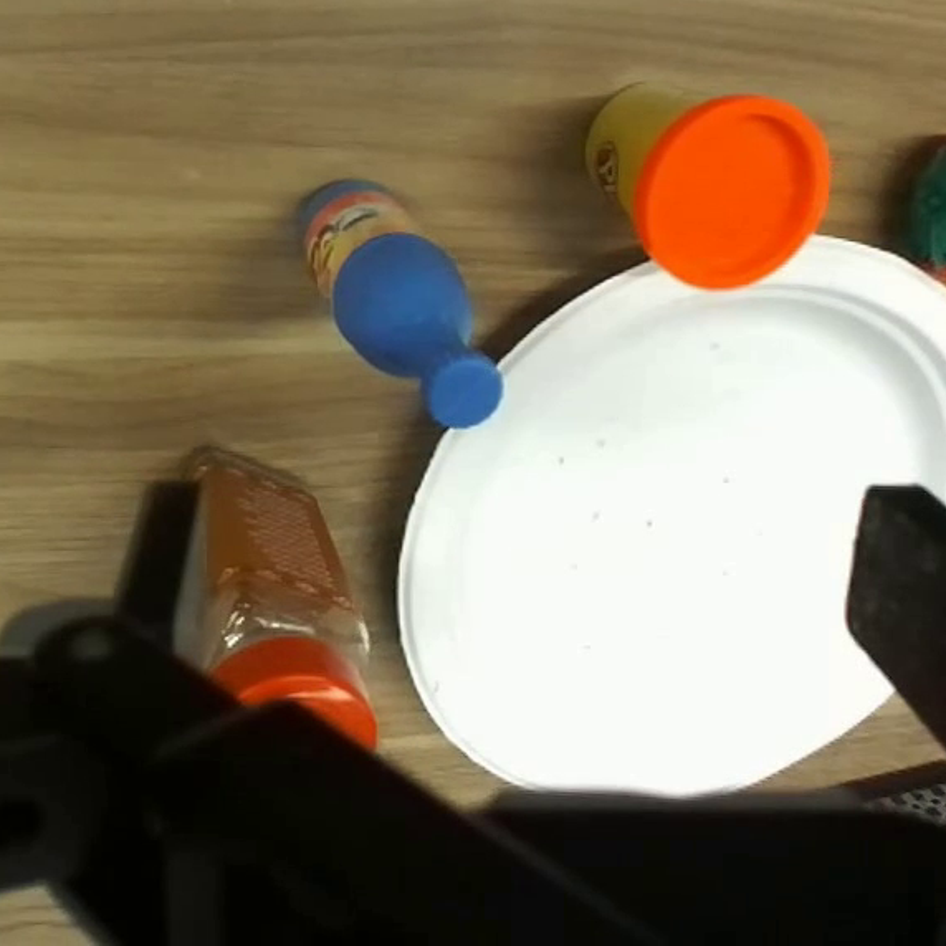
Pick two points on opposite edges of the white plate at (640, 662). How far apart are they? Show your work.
Actual size ~ 22.1 cm
Opposite edges: (514, 781), (884, 253)
Apparent size = sqrt((884 - 514)**2 + (781 - 253)**2) = 645 px
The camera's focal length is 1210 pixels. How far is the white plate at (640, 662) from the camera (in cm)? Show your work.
Distance from the camera = focal length * actual size / apparent size = 1210 * 22.1 / 645 = 41.5 cm
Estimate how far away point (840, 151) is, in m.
0.373
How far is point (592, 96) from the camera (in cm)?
35.1
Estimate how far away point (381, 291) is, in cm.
28.4
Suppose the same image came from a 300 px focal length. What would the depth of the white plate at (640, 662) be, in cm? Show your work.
Distance from the camera = focal length * actual size / apparent size = 300 * 22.1 / 645 = 10.3 cm
